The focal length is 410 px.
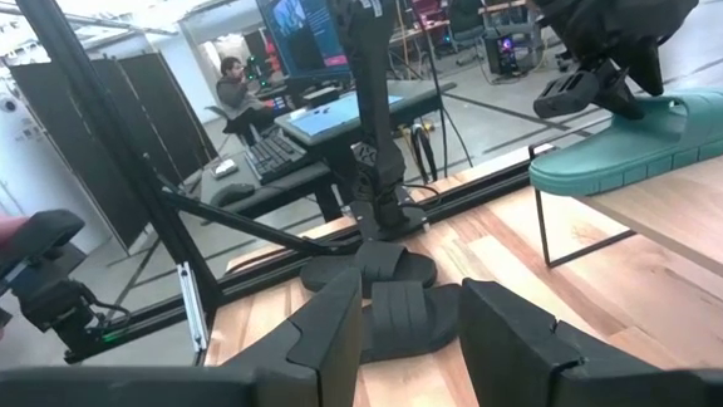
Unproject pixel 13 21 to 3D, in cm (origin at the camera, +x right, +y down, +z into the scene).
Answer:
(-298.3, -155.3, 358.3)

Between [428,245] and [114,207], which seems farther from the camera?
[114,207]

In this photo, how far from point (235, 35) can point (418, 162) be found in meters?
3.541

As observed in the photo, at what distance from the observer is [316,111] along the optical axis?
1.398 m

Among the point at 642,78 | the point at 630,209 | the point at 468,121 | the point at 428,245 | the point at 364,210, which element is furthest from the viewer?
the point at 468,121

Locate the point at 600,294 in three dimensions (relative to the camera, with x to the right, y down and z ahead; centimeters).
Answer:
(29.3, 11.1, 48.7)

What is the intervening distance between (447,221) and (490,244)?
4.82 inches

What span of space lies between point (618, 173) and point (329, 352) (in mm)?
425

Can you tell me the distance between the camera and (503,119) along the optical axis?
12.470ft

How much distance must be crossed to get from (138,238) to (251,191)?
3.205 metres

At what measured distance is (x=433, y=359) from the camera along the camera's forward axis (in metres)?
0.483

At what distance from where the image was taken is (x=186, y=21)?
4.537 meters

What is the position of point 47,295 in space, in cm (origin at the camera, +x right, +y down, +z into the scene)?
(-53.9, 15.8, 70.3)

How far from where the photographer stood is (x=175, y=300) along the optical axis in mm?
802

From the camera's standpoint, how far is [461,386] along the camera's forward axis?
1.438 feet

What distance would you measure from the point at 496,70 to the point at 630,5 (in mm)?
5290

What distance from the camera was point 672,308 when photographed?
0.436 metres

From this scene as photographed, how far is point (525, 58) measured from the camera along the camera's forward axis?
4.892m

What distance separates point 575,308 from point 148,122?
4645 mm

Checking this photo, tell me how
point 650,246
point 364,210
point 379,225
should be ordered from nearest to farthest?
point 650,246
point 379,225
point 364,210

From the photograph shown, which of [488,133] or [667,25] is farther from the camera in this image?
[488,133]

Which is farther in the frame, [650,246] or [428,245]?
[428,245]

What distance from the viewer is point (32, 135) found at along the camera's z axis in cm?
362.1
